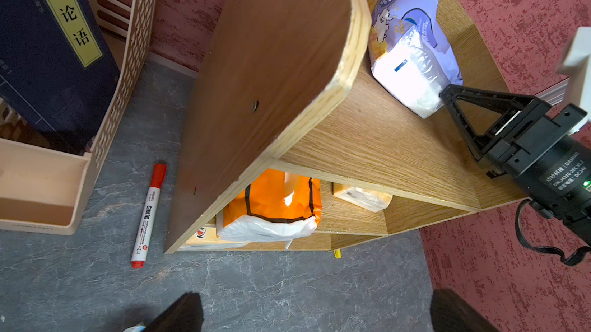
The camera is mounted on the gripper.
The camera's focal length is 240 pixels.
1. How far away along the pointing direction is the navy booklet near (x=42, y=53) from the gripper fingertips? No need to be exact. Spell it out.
twenty-three centimetres
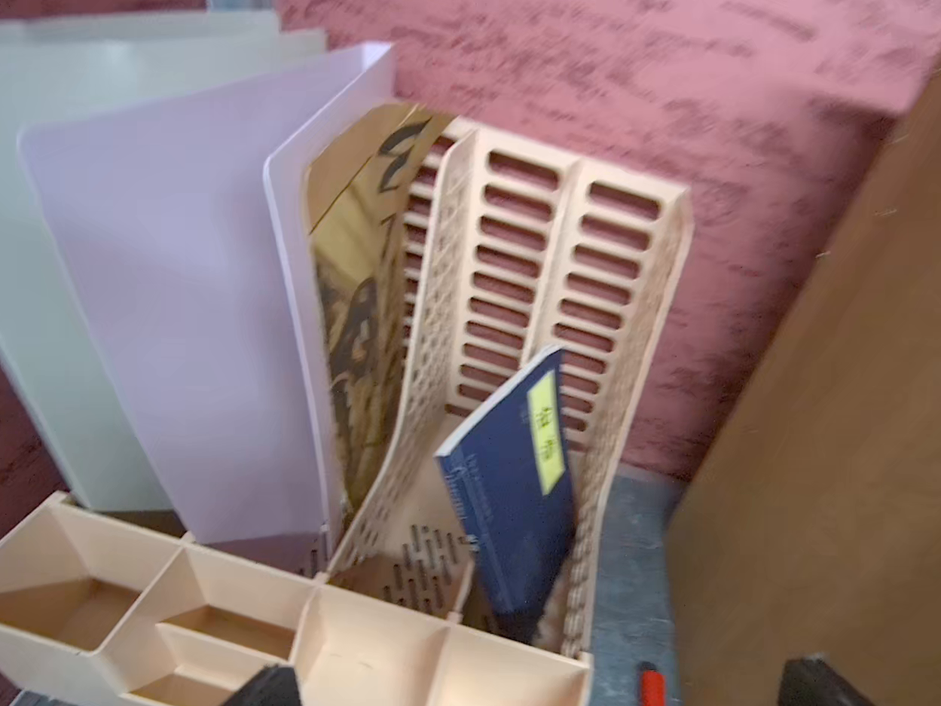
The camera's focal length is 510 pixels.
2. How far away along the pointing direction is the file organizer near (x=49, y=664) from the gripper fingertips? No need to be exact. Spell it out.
eleven centimetres
